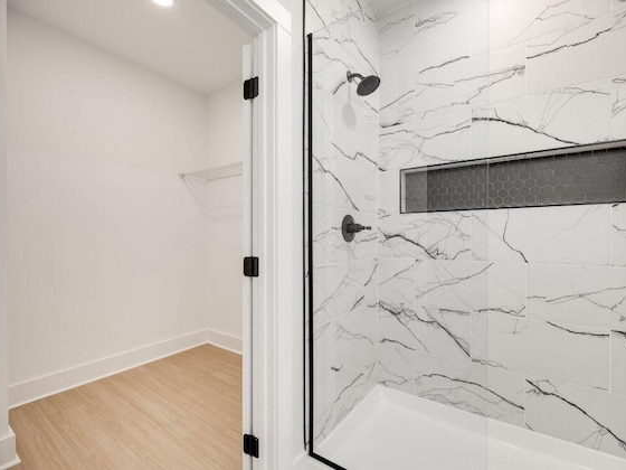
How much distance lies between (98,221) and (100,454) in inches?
62.9

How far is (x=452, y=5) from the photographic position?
1.37 metres

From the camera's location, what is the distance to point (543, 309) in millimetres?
1467

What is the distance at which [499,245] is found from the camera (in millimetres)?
1568

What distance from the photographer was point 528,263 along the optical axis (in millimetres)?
1501

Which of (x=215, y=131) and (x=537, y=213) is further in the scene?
(x=215, y=131)

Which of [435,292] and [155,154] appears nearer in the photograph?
[435,292]

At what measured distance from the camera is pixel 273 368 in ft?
4.12

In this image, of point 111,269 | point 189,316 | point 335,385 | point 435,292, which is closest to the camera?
point 435,292

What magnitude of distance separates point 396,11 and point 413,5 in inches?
6.3

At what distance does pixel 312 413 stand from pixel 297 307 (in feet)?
1.60

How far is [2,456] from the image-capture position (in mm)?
1522

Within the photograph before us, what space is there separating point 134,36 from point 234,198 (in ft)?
4.58

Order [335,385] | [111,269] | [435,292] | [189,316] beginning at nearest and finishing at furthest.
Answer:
[435,292] < [335,385] < [111,269] < [189,316]

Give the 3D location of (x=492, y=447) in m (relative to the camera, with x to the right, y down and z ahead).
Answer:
(0.89, 1.05, 1.49)

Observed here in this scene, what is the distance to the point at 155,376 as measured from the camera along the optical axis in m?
2.48

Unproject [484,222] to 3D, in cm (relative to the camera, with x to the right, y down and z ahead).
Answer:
(73, -5, 128)

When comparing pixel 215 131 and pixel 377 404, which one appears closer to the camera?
pixel 377 404

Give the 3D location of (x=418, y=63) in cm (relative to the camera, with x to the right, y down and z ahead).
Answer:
(51, -83, 146)

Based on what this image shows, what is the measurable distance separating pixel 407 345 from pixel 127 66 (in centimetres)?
301

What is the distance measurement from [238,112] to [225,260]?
1.40 meters

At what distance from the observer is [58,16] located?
216 centimetres

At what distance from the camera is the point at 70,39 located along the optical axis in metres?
2.35
